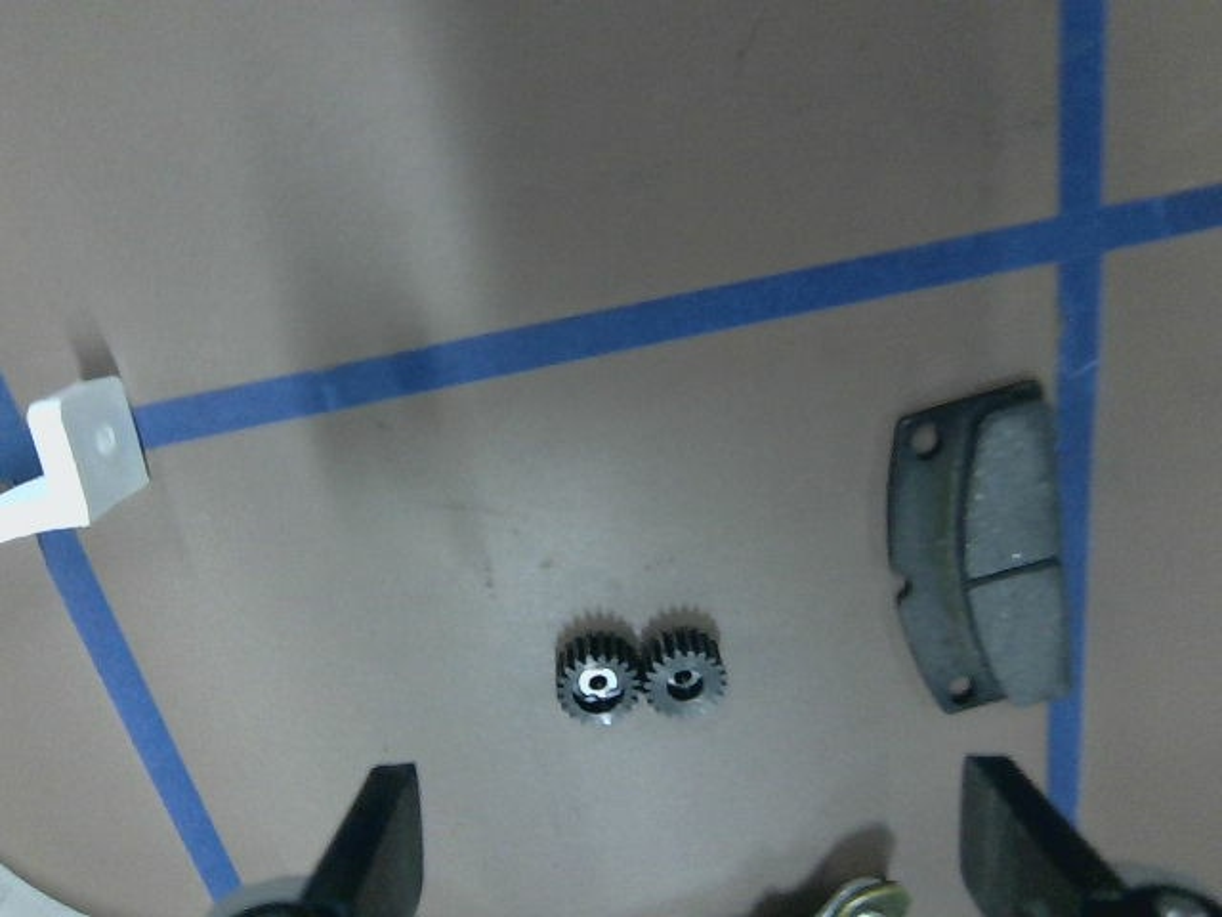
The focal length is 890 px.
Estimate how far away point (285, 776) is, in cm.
23.6
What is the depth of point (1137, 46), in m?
0.184
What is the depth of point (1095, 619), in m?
0.239
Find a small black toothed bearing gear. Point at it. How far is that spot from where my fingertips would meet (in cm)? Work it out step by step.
Where the fingertips would meet: pixel (684, 779), depth ~ 16.0 cm
Small black toothed bearing gear: pixel (596, 663), depth ~ 22.1 cm
Forward = object depth - fingertip depth = 22.1 - 16.0 = 6.1 cm
Right of the fingertips ~ -1.7 cm
Down from the fingertips ~ -0.7 cm
Distance = sqrt(forward**2 + right**2 + down**2) = sqrt(6.1**2 + (-1.7)**2 + (-0.7)**2) = 6.4 cm
